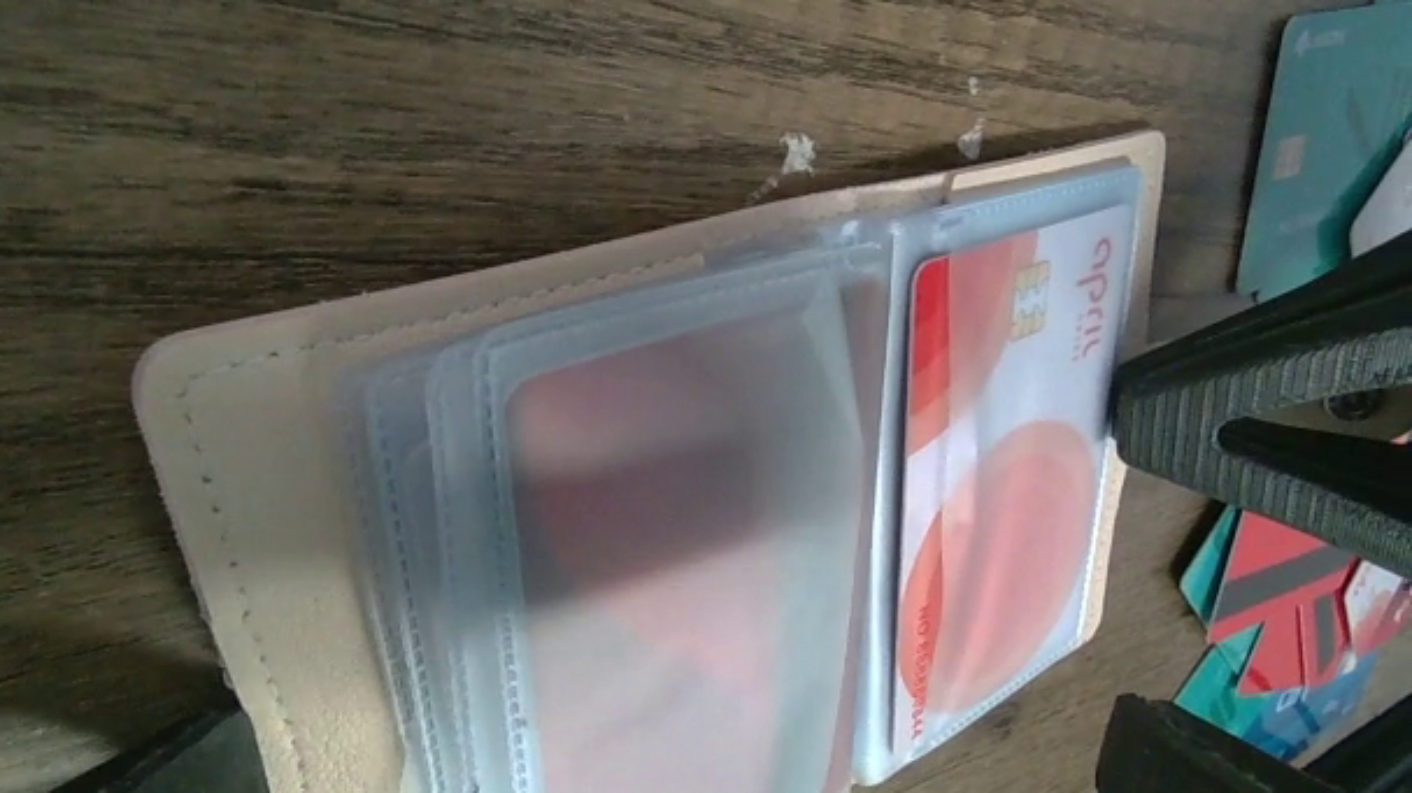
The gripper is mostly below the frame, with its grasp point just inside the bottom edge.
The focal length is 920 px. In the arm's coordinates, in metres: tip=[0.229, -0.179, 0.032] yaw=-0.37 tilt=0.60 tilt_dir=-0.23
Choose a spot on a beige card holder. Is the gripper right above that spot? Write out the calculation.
Beige card holder: at (231, 408)
Where the gripper would land: (605, 682)
Error right in the picture ≈ -0.033 m
Error up in the picture ≈ 0.039 m
Picture right, in the arm's axes = (cos(yaw), sin(yaw)) = (cos(-0.37), sin(-0.37)) = (0.932, -0.362)
Picture up, in the arm's axes = (-sin(yaw), cos(yaw)) = (0.362, 0.932)
Move = error right * picture right + error up * picture up = -0.033 * (0.932, -0.362) + 0.039 * (0.362, 0.932) = (-0.017, 0.048) m
Goal = tip + move = (0.229, -0.179) + (-0.017, 0.048) = (0.212, -0.131) m
Length of the move = sqrt((-0.017)^2 + 0.048^2) = 0.051 m
Lined up (within 0.02 m)? 0.051 >= 0.02, so no
